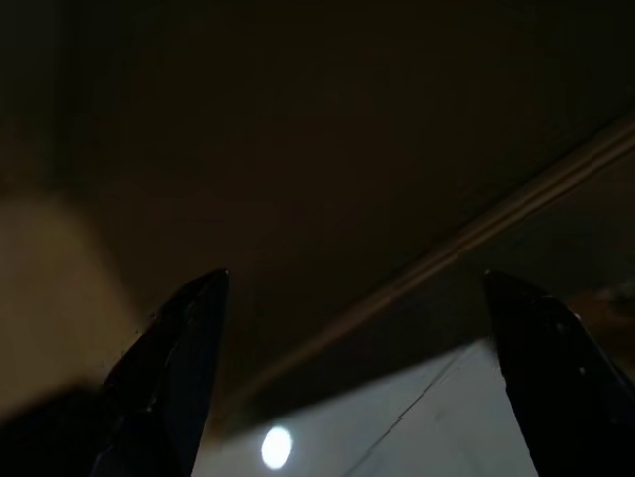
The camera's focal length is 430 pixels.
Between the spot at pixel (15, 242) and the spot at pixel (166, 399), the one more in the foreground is the spot at pixel (166, 399).
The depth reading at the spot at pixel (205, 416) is 3.5 inches.
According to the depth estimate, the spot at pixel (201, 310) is 3.5 inches from the camera.
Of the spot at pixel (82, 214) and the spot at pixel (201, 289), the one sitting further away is the spot at pixel (82, 214).
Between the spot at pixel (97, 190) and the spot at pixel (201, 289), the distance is 33.0 inches.
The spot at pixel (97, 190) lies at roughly 32.5 inches from the camera.
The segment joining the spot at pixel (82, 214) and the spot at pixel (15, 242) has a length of 6.8 inches.
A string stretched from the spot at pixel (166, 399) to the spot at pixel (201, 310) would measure 0.9 inches.
